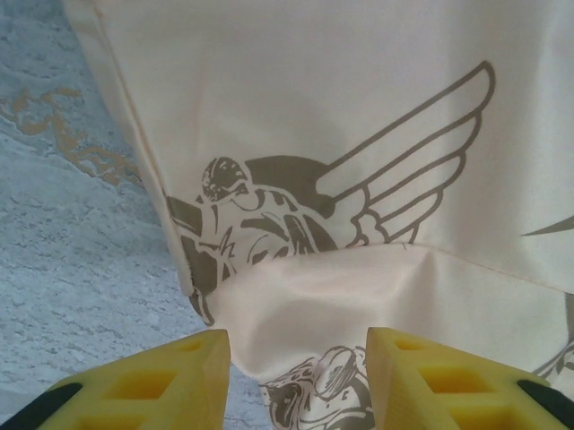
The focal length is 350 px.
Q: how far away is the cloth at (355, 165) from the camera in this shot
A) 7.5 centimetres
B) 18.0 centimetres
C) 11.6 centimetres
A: C) 11.6 centimetres
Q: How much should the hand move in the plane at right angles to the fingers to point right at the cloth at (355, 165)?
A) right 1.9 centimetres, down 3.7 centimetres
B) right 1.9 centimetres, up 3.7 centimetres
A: B) right 1.9 centimetres, up 3.7 centimetres
